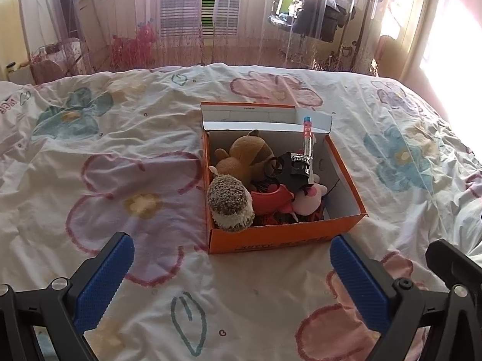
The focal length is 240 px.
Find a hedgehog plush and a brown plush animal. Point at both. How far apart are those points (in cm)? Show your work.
Hedgehog plush: at (230, 204), depth ≈ 24.5 cm
Brown plush animal: at (246, 154), depth ≈ 33.9 cm
Offset across the image ≈ 6.0 cm
Depth offset = 33.9 − 24.5 = 9.4 cm
Total distance = √(offset across the image² + depth offset²) = √(6.0² + 9.4²) = 11.2 cm
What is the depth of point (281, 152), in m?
0.418
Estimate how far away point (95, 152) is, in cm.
40.7
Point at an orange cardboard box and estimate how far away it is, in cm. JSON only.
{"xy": [282, 242], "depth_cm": 31.4}
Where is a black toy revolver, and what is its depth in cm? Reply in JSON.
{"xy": [300, 163], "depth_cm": 33.0}
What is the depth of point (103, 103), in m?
0.519
